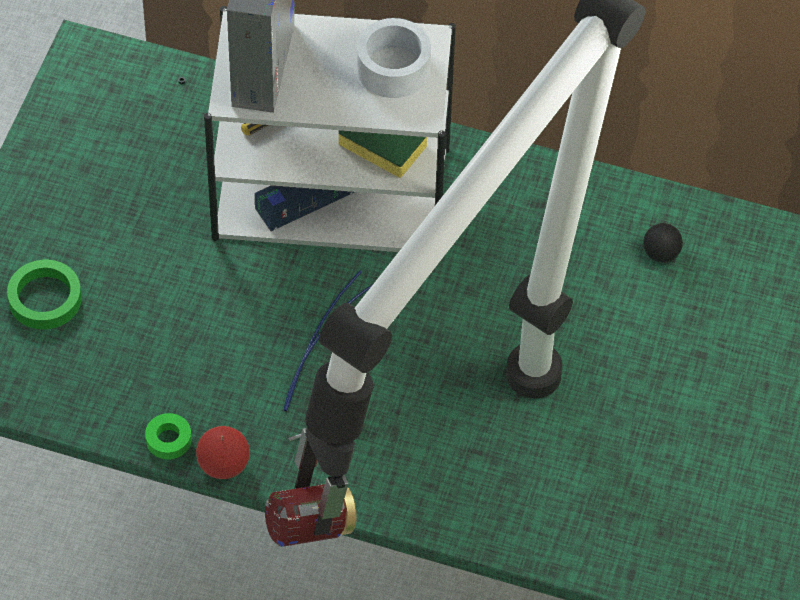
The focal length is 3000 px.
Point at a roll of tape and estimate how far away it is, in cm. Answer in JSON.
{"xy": [398, 38], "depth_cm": 415.5}
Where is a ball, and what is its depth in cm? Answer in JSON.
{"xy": [663, 242], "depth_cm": 429.1}
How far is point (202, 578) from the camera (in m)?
5.04
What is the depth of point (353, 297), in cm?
428.8
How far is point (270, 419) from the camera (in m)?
4.18
